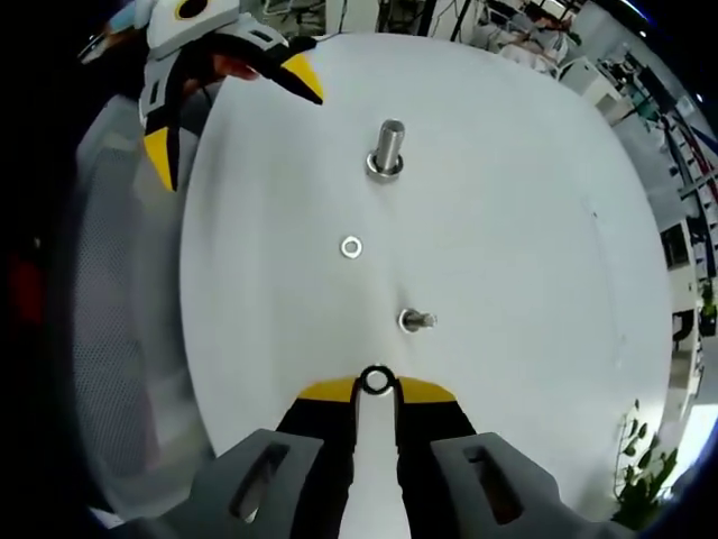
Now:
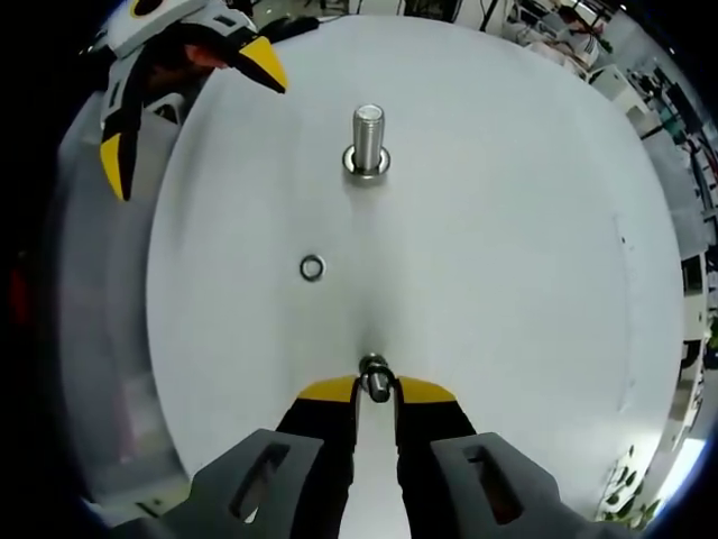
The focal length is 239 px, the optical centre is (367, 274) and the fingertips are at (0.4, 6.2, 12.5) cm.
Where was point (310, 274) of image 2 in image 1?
[349, 254]
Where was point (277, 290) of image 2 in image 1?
[310, 281]
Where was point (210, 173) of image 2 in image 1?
[241, 173]
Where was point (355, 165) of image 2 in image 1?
[376, 165]
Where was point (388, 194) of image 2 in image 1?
[402, 193]
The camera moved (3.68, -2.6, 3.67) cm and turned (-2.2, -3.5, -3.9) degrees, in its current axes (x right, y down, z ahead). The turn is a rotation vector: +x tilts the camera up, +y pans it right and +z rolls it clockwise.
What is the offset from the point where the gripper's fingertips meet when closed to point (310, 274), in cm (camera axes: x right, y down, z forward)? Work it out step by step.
Match in image 1: (349, 254)
Lens distortion: small
With the camera's turn undone = (349, 254) rotated by (2.2, 3.5, 3.9) degrees = (365, 244)
Disparity in x = 365 - 310 = 55 px
Pixels from centre = 365 - 367 = -2 px
Depth = (focal length * move right - pixels from centre * move ahead) / disparity = (239 * 3.68 - (-2) * 3.67) / 55 = (879.52 - (-7.34)) / 55 = 886.86 / 55 = 16.1 cm
Right of the camera = (x - centre x) * depth / focal length = (310 - 367) * 16.1 / 239 = -3.8 cm
Down from the camera = (y - centre y) * depth / focal length = (274 - 274) * 16.1 / 239 = 0.0 cm
Offset = (right, down, depth) - fingertips = (-3.8, 0.0, 16.1) - (0.4, 6.2, 12.5) = (-4.2, -6.2, 3.6) cm
Between the fingers? no
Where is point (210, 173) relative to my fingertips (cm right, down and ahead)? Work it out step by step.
Match in image 1: (241, 173)
Lens distortion: too large to triangulate
Depth by eye: about 17.9 cm
Right of the camera: about -15.2 cm
Down from the camera: about -9.8 cm
Offset = (right, down, depth) - fingertips = (-15.2, -9.8, 17.9) - (0.4, 6.2, 12.5) = (-15.6, -16.0, 5.4) cm
Between the fingers? no
